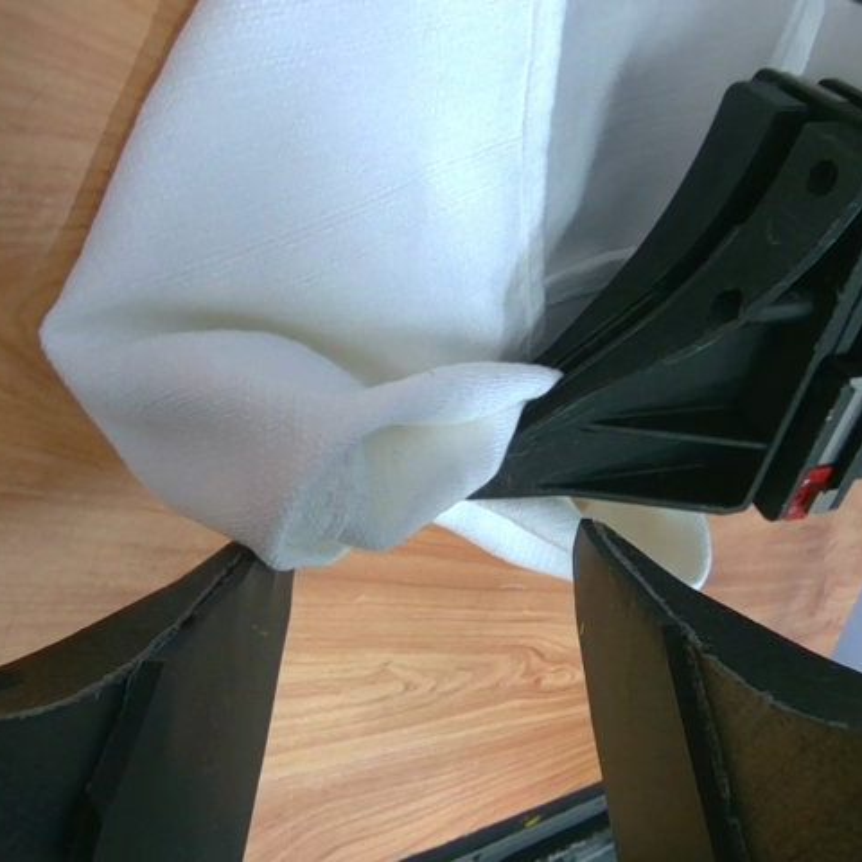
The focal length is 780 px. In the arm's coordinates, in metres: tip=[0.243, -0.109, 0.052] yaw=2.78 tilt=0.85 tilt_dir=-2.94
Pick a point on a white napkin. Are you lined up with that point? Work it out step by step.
White napkin: pixel (401, 169)
Going straight down, the gripper lands at: (397, 513)
Error right in the image: about 0.026 m
Error up in the image: about 0.061 m
Image right, in the arm's axes = (cos(yaw), sin(yaw)) = (cos(2.78), sin(2.78)) = (-0.935, 0.354)
Image up, in the arm's axes = (-sin(yaw), cos(yaw)) = (-0.354, -0.935)
Move = error right * image right + error up * image up = 0.026 * (-0.935, 0.354) + 0.061 * (-0.354, -0.935) = (-0.046, -0.048) m
Target = tip + move = (0.243, -0.109) + (-0.046, -0.048) = (0.197, -0.157) m
Distance to move = sqrt((-0.046)^2 + (-0.048)^2) = 0.066 m
Lined up (within 0.02 m)? 0.066 >= 0.02, so no
